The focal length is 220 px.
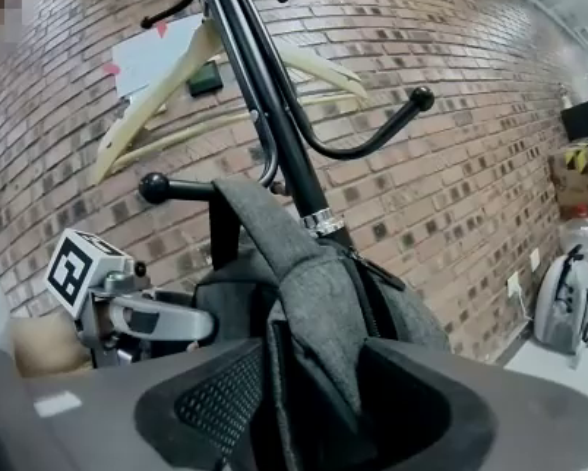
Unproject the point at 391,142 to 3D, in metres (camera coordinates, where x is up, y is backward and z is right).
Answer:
(0.270, -0.572, 0.277)

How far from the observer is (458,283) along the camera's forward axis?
62.4cm

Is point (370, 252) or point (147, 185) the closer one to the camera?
point (147, 185)

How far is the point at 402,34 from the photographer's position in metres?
0.57

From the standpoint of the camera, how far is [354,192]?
558 millimetres

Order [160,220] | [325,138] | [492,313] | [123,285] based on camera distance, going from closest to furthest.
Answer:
1. [123,285]
2. [160,220]
3. [325,138]
4. [492,313]

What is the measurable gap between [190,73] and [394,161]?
538 millimetres

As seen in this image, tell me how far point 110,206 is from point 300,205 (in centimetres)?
53.2

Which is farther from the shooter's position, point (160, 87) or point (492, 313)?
point (492, 313)

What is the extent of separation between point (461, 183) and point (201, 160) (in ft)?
2.61

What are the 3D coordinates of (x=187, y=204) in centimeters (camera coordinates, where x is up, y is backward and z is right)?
(7.3, -49.9, -25.1)

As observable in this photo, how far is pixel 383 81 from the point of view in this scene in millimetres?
565

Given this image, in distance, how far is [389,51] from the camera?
568 millimetres

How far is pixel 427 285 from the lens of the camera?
603 millimetres

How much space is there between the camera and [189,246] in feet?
1.65

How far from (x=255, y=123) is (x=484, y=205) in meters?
0.85

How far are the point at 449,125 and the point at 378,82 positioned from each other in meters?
0.30

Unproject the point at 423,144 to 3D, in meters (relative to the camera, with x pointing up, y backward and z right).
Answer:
(0.286, -0.588, 0.397)

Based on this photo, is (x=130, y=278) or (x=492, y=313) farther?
(x=492, y=313)

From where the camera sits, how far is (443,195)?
0.60m

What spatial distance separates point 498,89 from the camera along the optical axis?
657mm

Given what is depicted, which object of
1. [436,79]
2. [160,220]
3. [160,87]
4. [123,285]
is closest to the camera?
[123,285]

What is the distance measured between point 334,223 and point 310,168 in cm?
5.6
